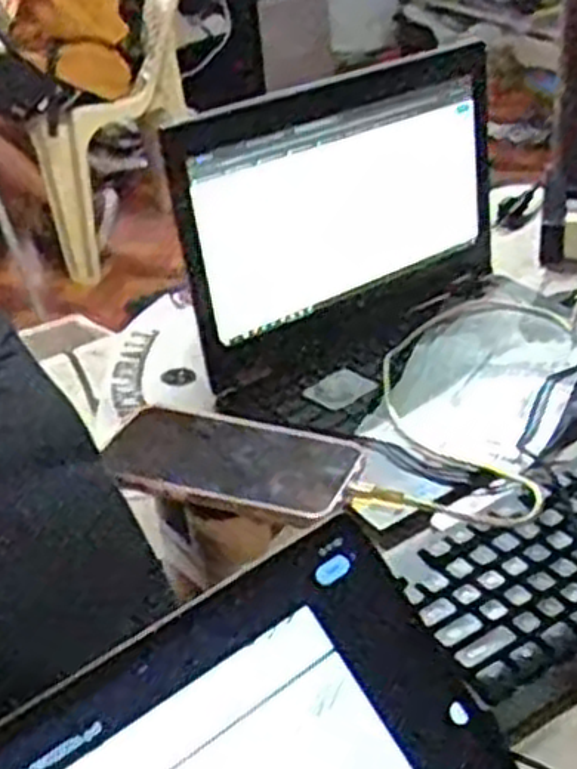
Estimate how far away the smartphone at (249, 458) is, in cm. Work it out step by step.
Edge pixels: (109, 442), (350, 488)
Actual size across the line of sight ~ 14.0 cm
Size in the image = sqrt((350 - 109)**2 + (488 - 442)**2) = 245 px
Focal length ~ 1020 px
Depth = focal length * actual size / size in the image = 1020 * 14.0 / 245 = 58.3 cm
